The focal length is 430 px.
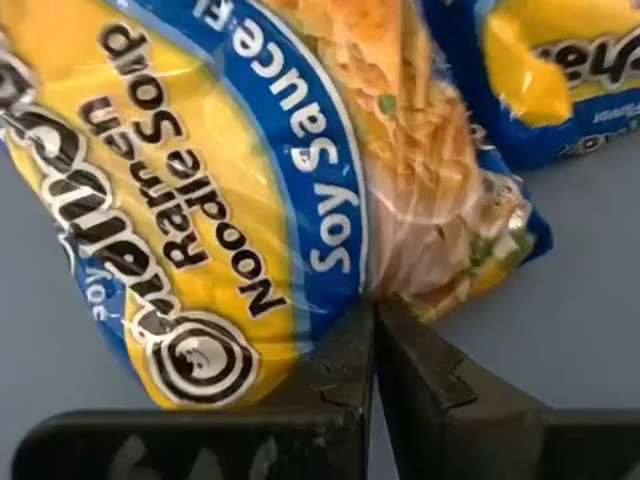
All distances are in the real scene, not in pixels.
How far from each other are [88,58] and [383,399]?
0.089 meters

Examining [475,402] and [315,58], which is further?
[315,58]

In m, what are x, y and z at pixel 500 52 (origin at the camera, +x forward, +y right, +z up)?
(0.103, 0.044, 0.045)

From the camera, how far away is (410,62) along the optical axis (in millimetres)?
92

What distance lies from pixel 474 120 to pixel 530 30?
0.96 inches

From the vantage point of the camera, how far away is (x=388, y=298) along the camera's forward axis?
0.320 ft

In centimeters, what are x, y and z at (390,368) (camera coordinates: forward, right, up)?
(8.6, 1.4, -2.6)

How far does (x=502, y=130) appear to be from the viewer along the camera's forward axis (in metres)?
0.108

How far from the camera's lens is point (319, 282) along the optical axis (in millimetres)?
90

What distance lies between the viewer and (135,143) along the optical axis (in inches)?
3.25

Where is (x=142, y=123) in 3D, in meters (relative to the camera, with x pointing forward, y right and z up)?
(0.083, -0.033, 0.022)

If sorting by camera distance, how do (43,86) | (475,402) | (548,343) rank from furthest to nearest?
(548,343) → (43,86) → (475,402)

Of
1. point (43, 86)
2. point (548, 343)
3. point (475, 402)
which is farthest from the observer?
point (548, 343)

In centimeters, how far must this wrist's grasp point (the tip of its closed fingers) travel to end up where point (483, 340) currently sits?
3.1

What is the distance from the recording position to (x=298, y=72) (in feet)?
0.280

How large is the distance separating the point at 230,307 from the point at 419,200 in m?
0.045

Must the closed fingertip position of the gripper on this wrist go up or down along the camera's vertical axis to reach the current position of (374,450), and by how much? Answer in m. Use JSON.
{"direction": "down", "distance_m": 0.032}

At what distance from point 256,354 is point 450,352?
0.038 metres

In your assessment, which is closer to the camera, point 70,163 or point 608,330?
point 70,163

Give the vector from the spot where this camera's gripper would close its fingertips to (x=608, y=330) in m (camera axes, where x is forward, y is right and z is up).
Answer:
(0.005, 0.065, -0.005)

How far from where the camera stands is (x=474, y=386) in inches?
2.50

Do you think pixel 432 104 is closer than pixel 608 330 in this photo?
Yes

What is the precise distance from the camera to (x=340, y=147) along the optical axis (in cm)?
8.8

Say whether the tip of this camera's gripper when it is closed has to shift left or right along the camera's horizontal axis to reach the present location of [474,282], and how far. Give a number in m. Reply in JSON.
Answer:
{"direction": "right", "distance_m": 0.022}

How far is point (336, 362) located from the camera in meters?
0.072

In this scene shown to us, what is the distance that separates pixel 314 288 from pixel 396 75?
0.048 meters
